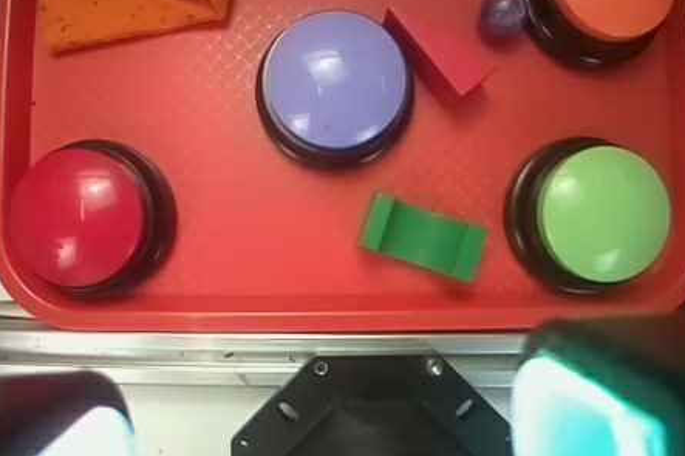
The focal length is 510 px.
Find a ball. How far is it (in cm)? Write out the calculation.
Position in the image: (501, 14)
Opposite edges: (481, 13), (526, 13)
Size in the image = 526 − 481 = 45 px
Physical size ≈ 2.4 cm
Distance from the camera = focal length × physical size ÷ size in the image = 510 × 2.4 ÷ 45 = 27.2 cm
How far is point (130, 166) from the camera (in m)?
0.28
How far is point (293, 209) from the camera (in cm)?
29.8
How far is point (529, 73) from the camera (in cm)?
29.8
